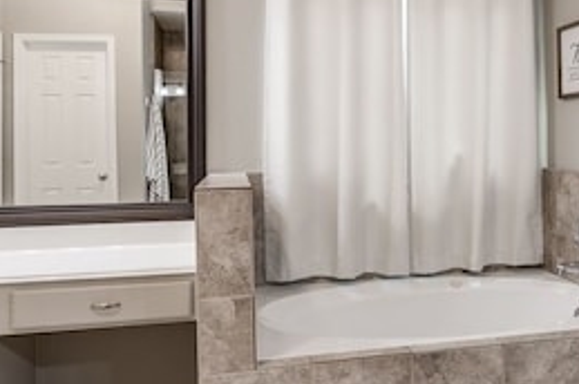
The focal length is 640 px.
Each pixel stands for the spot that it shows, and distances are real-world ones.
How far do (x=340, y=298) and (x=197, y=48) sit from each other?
1192mm

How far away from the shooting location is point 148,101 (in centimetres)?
277

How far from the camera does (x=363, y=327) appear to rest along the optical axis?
8.68 feet

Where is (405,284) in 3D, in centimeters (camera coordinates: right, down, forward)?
(51, 39, 274)

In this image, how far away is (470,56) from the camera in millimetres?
2750

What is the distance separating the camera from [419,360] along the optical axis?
189 centimetres

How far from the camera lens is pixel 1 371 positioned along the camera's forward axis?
8.01ft

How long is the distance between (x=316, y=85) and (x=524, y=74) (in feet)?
3.13

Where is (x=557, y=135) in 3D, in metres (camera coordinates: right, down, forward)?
(1.25, -0.26, 2.79)

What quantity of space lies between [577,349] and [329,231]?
117 centimetres

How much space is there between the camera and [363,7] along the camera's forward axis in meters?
2.71

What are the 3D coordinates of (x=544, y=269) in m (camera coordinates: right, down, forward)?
(1.19, 0.37, 2.85)

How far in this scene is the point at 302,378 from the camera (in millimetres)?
1890

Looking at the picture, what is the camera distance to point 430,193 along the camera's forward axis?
280cm

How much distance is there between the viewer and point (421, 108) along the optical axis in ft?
9.10

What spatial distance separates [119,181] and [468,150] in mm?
1474

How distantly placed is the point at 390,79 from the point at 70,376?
1.79 metres

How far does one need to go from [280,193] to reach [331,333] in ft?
2.00
